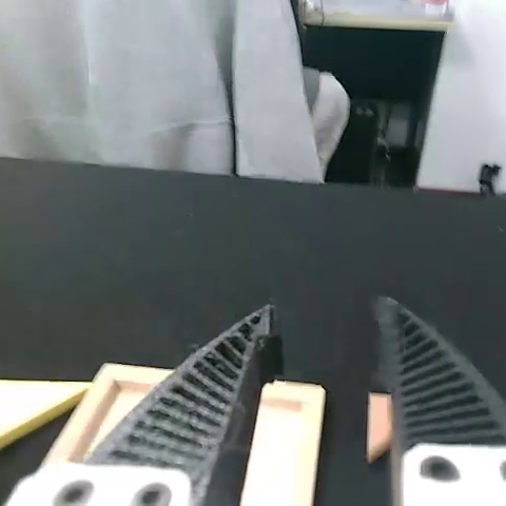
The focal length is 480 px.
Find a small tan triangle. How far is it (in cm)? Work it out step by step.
Location: (377, 425)
Edge pixels: (378, 457), (380, 394)
Size in the image = √((380 − 378)² + (457 − 394)²) = 63 px
True size ≈ 3.3 cm
Depth = focal length × true size ÷ size in the image = 480 × 3.3 ÷ 63 = 25.1 cm
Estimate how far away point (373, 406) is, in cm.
24.6
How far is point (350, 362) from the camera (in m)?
0.274
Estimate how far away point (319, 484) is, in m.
0.219
